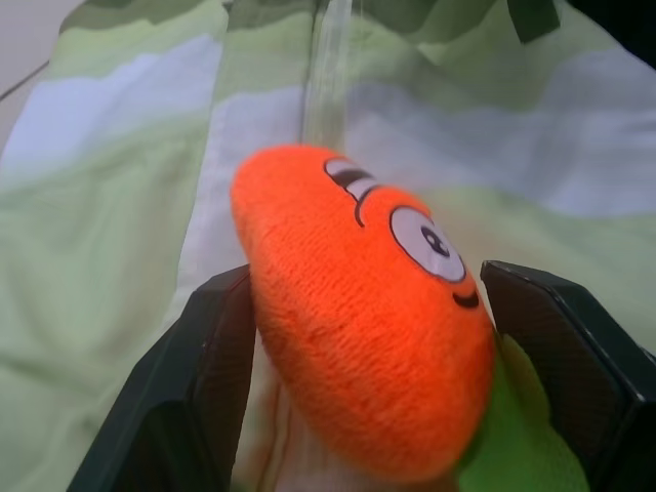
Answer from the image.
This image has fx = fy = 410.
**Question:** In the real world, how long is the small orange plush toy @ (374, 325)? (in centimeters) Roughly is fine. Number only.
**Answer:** 9

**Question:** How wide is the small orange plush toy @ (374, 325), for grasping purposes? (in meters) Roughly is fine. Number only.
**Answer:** 0.05

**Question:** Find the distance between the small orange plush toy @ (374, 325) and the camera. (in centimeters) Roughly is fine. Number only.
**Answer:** 8

